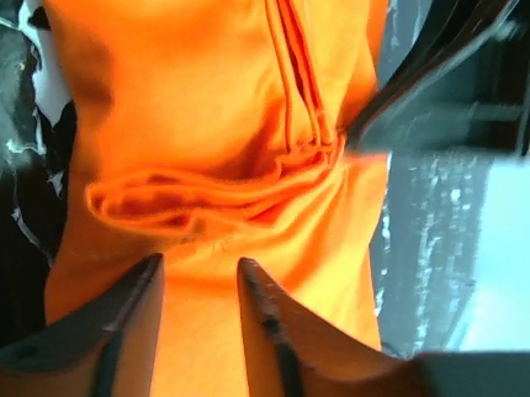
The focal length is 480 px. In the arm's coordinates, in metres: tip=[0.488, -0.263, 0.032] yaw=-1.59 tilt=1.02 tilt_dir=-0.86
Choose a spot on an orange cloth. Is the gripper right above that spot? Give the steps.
Orange cloth: at (218, 30)
Spot straight below the gripper: (182, 265)
Error right in the picture ≈ 0.013 m
Error up in the picture ≈ 0.071 m
Picture right, in the arm's axes = (cos(yaw), sin(yaw)) = (cos(-1.59), sin(-1.59)) = (-0.019, -1.000)
Picture up, in the arm's axes = (-sin(yaw), cos(yaw)) = (1.000, -0.019)
Move = error right × picture right + error up × picture up = 0.013 × (-0.019, -1.000) + 0.071 × (1.000, -0.019) = (0.071, -0.014) m
Target = tip + move = (0.488, -0.263) + (0.071, -0.014) = (0.559, -0.277) m
Length of the move = √(0.071² + (-0.014)²) = 0.072 m
Lined up (within 0.02 m)? 0.072 ≥ 0.02, so no
